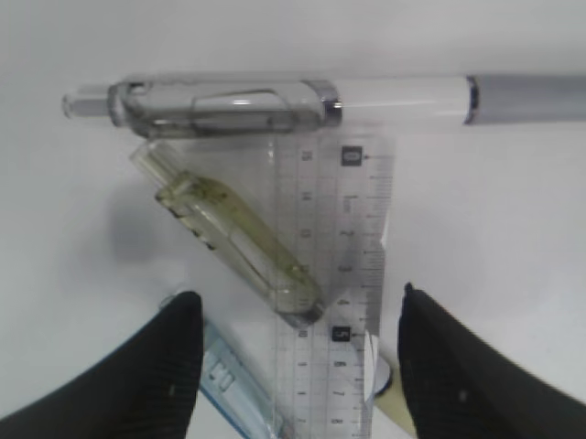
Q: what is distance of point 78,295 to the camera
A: Roughly 129 millimetres
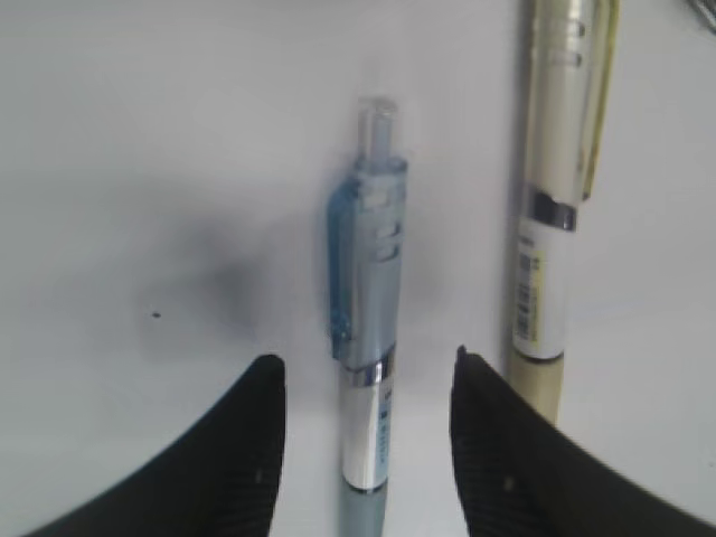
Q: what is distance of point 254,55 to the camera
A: Roughly 100 millimetres
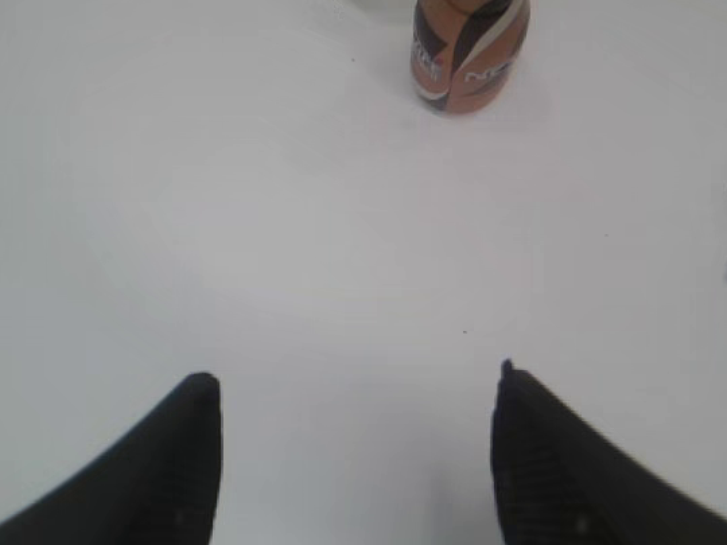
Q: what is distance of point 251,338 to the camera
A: Roughly 389 millimetres
